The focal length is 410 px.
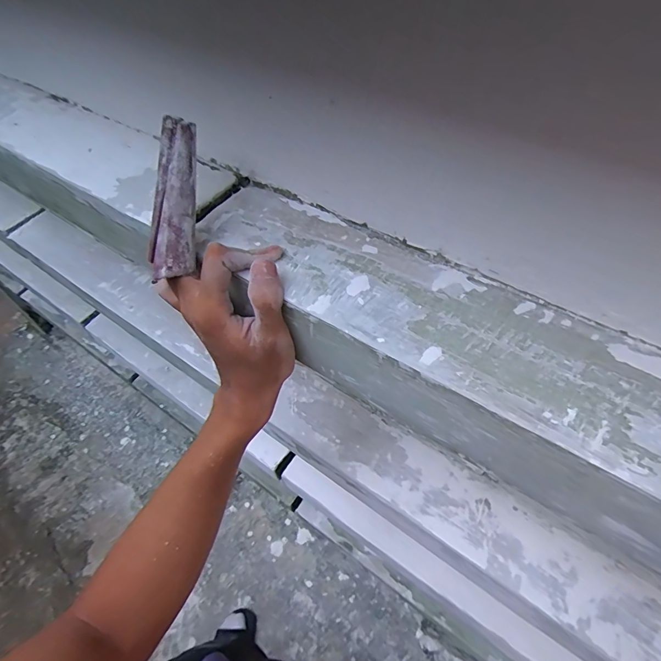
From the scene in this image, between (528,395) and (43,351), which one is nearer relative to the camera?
(528,395)

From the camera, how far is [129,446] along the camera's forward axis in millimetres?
1607

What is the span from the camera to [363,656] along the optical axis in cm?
122.0

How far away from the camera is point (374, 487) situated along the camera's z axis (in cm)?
46.8

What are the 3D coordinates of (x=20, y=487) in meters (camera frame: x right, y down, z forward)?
(-1.145, 0.578, 1.520)

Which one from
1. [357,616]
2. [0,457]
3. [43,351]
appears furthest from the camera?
[43,351]

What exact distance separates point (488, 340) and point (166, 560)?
299 mm

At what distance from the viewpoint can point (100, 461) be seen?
1.583m

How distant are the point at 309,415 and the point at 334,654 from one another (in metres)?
1.111

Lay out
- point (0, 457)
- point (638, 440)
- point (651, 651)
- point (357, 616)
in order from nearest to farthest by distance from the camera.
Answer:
1. point (638, 440)
2. point (651, 651)
3. point (357, 616)
4. point (0, 457)

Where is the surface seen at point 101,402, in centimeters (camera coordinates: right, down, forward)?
(-95.1, 29.7, 171.0)

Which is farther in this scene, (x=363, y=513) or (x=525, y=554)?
(x=363, y=513)

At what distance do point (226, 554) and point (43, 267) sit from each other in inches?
42.65

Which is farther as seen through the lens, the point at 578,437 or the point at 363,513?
the point at 363,513

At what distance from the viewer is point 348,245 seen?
0.976ft

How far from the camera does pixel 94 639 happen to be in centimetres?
31.7

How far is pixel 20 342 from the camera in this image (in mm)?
1857

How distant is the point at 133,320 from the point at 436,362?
0.534 meters

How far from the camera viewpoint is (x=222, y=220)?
32.0 cm

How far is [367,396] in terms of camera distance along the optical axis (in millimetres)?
295

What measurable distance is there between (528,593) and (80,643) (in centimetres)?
39.3

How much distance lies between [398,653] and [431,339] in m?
1.369

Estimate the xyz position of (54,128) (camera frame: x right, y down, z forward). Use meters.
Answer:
(-0.282, -0.206, 0.420)
